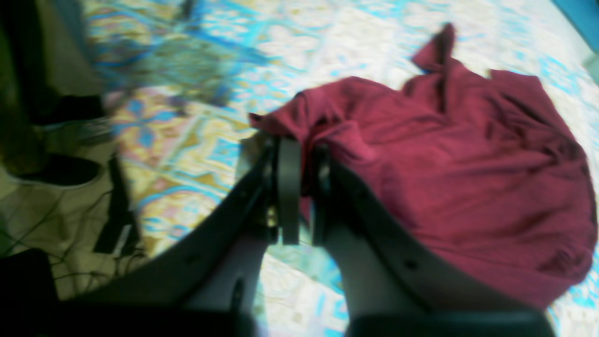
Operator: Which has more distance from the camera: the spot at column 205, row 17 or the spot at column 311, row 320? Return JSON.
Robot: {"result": "spot at column 205, row 17"}
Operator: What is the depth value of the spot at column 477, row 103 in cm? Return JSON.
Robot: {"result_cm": 34.5}
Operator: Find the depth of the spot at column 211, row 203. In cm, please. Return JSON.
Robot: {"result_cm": 22.7}
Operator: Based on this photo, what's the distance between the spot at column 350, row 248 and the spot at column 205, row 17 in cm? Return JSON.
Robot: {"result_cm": 34.3}
